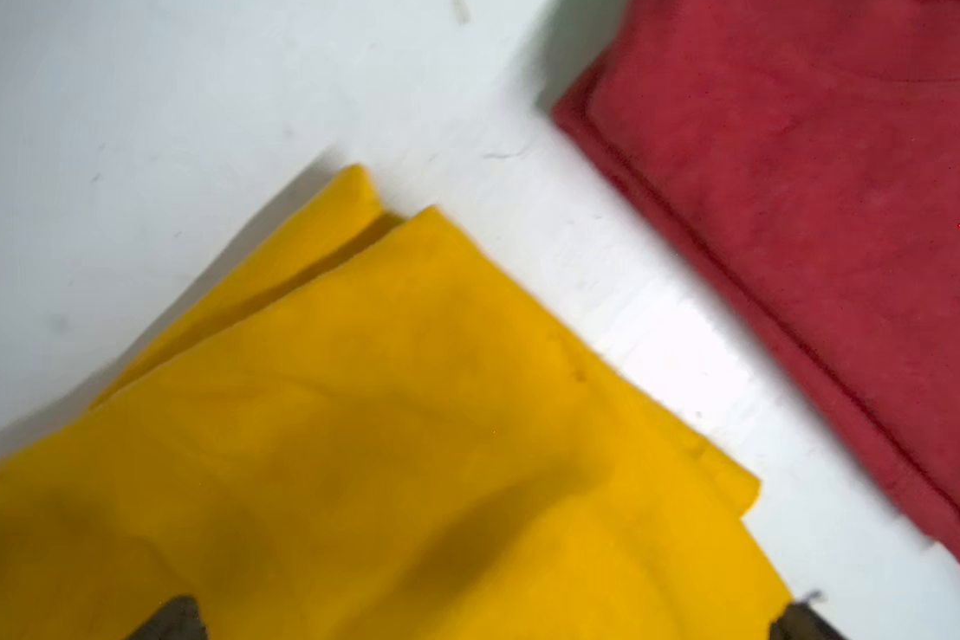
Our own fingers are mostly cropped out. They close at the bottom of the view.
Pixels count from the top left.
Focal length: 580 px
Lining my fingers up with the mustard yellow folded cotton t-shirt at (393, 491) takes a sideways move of 0.024 m to the left.
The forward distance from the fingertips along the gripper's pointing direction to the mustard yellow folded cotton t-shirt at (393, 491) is 0.040 m.
